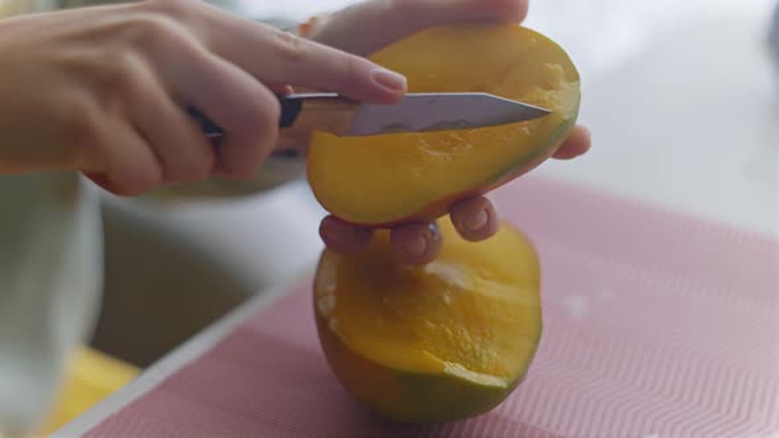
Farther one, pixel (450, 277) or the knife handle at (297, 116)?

pixel (450, 277)

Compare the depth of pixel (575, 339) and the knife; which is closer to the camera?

knife

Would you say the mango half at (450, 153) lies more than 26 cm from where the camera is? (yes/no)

yes

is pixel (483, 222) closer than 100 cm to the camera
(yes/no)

yes

